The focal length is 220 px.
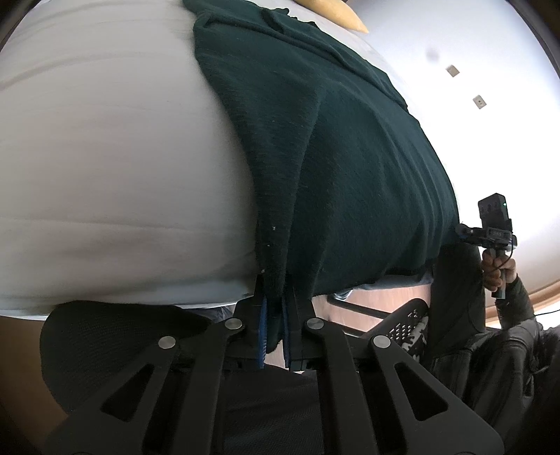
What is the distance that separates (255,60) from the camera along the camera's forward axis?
0.496ft

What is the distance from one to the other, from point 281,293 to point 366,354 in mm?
51

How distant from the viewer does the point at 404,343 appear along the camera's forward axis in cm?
30.2

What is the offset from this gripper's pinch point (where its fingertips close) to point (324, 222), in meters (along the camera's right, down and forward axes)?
(0.032, -0.036, 0.000)

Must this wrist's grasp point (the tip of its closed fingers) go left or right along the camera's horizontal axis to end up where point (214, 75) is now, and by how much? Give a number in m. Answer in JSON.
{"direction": "left", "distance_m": 0.042}

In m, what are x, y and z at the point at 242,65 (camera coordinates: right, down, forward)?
(-0.025, -0.127, 0.138)

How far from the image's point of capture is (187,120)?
0.360ft

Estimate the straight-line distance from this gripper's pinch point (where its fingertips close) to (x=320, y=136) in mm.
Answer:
107

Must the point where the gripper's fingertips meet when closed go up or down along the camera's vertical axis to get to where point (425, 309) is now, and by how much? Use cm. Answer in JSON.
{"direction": "down", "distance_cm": 14.8}

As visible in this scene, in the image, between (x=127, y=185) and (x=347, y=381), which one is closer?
(x=347, y=381)

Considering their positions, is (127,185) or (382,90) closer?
(127,185)

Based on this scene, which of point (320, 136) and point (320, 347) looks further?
point (320, 136)

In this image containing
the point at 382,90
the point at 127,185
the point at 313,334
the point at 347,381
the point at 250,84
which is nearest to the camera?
the point at 347,381

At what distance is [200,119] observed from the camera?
0.113 m

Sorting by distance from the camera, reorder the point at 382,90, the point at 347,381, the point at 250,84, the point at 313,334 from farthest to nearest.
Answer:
1. the point at 382,90
2. the point at 250,84
3. the point at 313,334
4. the point at 347,381

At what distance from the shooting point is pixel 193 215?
0.114 m

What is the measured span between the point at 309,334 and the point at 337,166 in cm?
11.6

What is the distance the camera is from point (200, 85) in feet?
0.389

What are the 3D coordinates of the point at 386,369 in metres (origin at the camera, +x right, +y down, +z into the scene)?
(0.034, 0.043, 0.047)

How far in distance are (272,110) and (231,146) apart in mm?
38

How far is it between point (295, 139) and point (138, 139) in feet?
0.313

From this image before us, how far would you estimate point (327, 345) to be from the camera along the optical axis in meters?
0.061

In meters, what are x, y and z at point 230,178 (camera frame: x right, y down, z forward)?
(-0.024, -0.026, 0.118)

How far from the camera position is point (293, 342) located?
0.068 metres

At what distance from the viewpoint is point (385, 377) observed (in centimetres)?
4.5

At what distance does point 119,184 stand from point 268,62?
16.3cm
